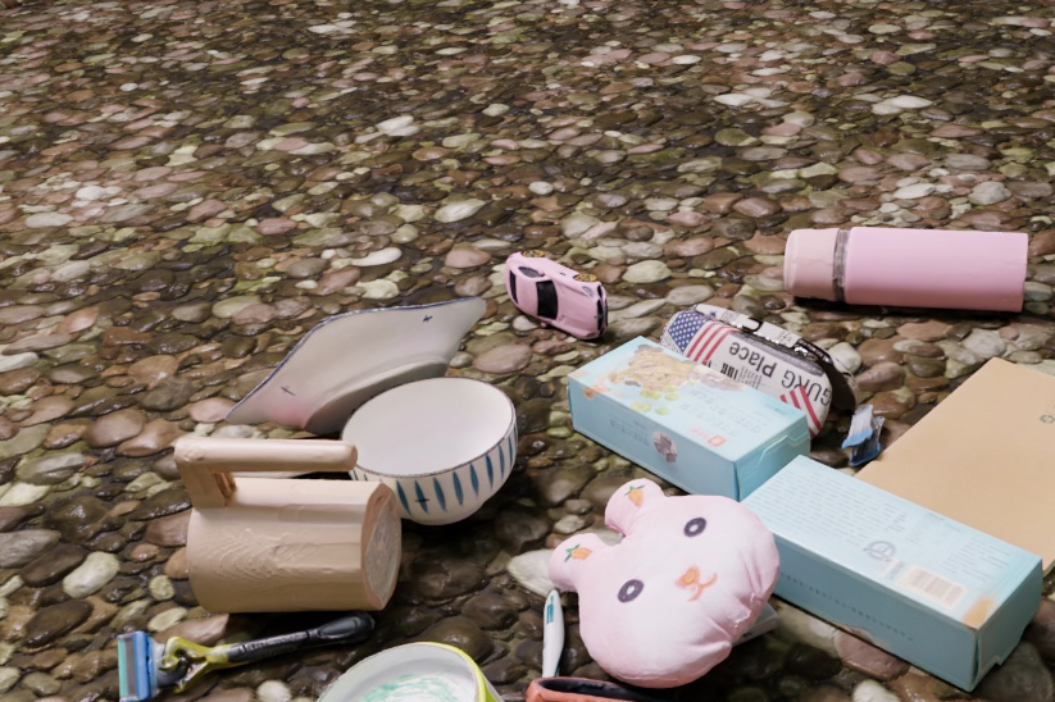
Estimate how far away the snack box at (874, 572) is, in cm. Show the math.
Opposite edges: (746, 496), (1022, 633)
Physical span parallel to the image plane ≈ 18.1 cm
Span in the image = √((1022 − 746)² + (633 − 496)²) = 308 px
Focal length ≈ 1180 px
Depth = focal length × physical span / span in the image = 1180 × 18.1 / 308 = 69.3 cm
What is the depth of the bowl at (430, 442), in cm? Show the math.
Opposite edges: (341, 437), (517, 437)
Physical span parallel to the image plane ≈ 11.9 cm
Span in the image = 517 − 341 = 176 px
Depth = focal length × physical span / span in the image = 1180 × 11.9 / 176 = 79.8 cm
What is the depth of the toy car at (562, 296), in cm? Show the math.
Opposite edges: (505, 272), (607, 318)
Physical span parallel to the image plane ≈ 9.5 cm
Span in the image = √((607 − 505)² + (318 − 272)²) = 112 px
Depth = focal length × physical span / span in the image = 1180 × 9.5 / 112 = 100.1 cm
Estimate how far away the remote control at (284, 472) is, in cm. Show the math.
Opposite edges: (237, 472), (348, 470)
Physical span parallel to the image plane ≈ 7.6 cm
Span in the image = √((348 − 237)² + (472 − 470)²) = 111 px
Depth = focal length × physical span / span in the image = 1180 × 7.6 / 111 = 80.8 cm
